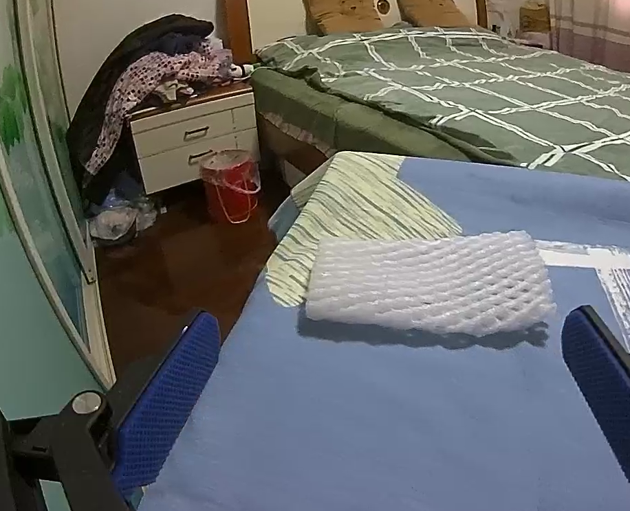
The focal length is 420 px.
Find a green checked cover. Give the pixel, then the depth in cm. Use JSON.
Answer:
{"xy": [514, 96], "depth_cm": 126.8}

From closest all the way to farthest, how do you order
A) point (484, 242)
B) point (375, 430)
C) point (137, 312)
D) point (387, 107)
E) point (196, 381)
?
point (196, 381)
point (375, 430)
point (484, 242)
point (387, 107)
point (137, 312)

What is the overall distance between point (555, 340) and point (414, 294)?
0.088 m

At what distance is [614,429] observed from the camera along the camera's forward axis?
0.071m

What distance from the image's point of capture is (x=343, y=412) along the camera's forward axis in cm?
19.8

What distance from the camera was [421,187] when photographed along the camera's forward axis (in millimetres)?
340

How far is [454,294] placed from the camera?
0.237 m

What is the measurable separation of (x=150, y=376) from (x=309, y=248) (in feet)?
0.749

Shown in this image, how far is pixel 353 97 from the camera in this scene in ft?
4.439

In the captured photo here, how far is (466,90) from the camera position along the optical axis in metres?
1.338

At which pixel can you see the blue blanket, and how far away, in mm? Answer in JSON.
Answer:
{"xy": [390, 467], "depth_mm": 171}

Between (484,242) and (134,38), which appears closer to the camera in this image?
(484,242)

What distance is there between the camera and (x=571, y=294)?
0.240 m

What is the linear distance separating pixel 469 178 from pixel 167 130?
161.1 cm

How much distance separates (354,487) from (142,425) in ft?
0.396

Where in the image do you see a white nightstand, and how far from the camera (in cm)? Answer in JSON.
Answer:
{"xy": [190, 137], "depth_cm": 175.0}

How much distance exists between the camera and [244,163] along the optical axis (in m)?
1.705

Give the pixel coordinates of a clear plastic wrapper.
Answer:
[430,284]

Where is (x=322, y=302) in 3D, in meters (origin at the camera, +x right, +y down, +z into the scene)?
(0.004, 0.027, 0.243)

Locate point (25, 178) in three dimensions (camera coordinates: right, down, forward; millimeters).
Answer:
(-803, -173, 946)

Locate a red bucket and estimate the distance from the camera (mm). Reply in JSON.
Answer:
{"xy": [232, 185], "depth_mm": 1717}

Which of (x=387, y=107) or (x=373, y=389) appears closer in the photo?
(x=373, y=389)
